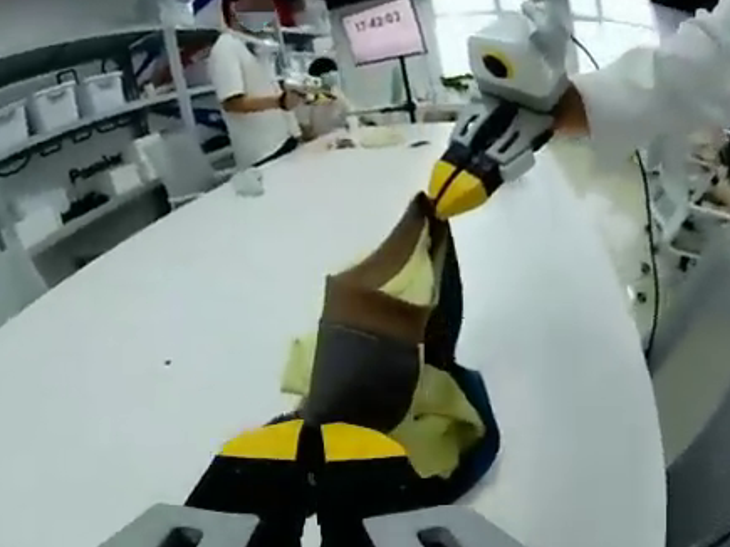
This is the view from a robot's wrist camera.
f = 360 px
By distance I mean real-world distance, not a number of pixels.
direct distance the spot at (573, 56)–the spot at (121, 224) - 20.1 ft.
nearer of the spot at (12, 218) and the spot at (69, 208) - The spot at (12, 218).
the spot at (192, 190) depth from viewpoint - 6.5 ft.
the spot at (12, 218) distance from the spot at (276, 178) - 5.6 ft.
